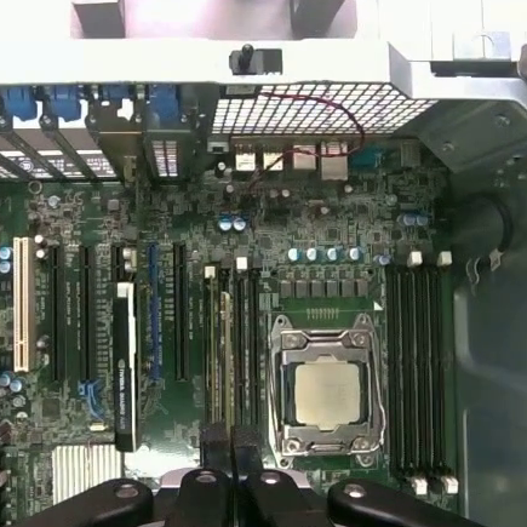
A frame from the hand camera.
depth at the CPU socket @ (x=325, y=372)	31.6 cm
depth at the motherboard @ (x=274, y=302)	32.3 cm
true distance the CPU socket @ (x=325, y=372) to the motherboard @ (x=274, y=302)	5.7 cm
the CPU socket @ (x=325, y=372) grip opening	7.5 cm
